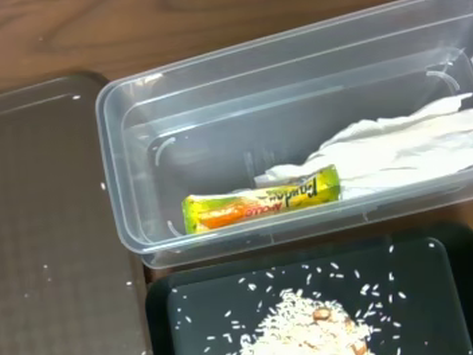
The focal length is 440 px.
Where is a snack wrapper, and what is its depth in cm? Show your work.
Location: (211, 211)
Opposite edges: (184, 216), (339, 183)
Apparent size = √((339 − 184)² + (216 − 183)²) = 158 px
Physical size ≈ 13.2 cm
Distance = focal length × physical size / apparent size = 440 × 13.2 / 158 = 36.8 cm
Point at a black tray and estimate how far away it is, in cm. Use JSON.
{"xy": [446, 313], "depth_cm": 36.1}
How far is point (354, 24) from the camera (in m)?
0.316
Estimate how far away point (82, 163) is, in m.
0.424
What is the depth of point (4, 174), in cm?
43.4
